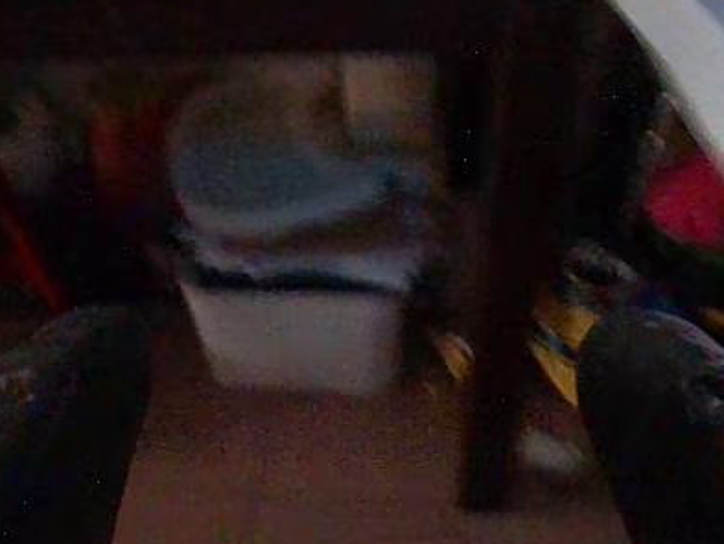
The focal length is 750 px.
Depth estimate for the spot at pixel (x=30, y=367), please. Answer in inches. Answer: 2.9 in
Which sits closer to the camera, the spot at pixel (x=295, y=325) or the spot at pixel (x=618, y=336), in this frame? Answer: the spot at pixel (x=618, y=336)
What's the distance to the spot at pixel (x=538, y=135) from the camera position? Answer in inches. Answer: 23.9 in
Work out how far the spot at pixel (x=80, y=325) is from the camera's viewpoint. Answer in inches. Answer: 3.4 in
